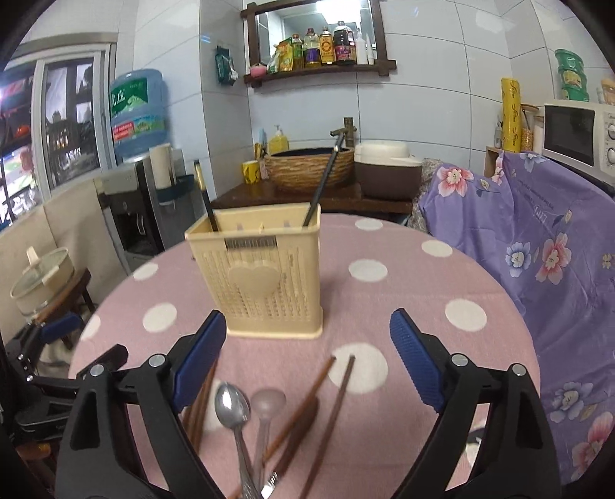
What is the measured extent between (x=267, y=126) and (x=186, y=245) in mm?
899

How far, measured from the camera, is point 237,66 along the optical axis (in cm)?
94.4

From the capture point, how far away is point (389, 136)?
104.7 centimetres

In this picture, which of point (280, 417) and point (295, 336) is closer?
point (280, 417)

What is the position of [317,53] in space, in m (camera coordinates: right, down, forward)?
(0.045, -0.926, 0.845)

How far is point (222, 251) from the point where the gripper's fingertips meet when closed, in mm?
140

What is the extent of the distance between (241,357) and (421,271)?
33.4cm

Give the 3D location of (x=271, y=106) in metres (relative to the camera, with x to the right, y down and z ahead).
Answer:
(-0.197, -0.769, 1.106)

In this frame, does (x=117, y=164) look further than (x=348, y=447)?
Yes

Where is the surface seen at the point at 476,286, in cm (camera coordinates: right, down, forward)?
(29.6, 6.8, 33.6)

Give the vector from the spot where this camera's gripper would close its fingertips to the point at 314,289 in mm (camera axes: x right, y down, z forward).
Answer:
(6, 10, 127)

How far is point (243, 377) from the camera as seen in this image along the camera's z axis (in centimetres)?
24.3

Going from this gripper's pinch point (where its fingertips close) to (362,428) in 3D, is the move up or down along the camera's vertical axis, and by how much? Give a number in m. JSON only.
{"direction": "down", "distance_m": 0.141}

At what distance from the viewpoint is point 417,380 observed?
0.242 ft

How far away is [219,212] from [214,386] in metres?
0.22

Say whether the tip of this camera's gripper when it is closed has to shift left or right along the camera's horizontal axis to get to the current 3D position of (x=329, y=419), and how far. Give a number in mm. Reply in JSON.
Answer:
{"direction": "right", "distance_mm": 20}

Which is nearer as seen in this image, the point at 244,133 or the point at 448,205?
the point at 448,205

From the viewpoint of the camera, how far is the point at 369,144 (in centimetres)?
67.7

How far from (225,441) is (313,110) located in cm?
128.5

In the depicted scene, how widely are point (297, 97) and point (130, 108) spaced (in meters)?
0.82

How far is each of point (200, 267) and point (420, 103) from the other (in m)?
1.20

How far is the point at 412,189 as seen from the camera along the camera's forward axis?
70.9 centimetres

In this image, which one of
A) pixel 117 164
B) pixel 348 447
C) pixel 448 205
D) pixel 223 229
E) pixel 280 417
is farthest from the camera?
pixel 117 164

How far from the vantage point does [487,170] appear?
36.90 inches

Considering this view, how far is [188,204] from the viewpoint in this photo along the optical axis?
102.2 cm

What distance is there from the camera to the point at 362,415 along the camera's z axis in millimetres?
190

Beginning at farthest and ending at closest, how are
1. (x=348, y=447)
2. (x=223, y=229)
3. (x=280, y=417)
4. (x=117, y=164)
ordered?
(x=117, y=164), (x=223, y=229), (x=280, y=417), (x=348, y=447)
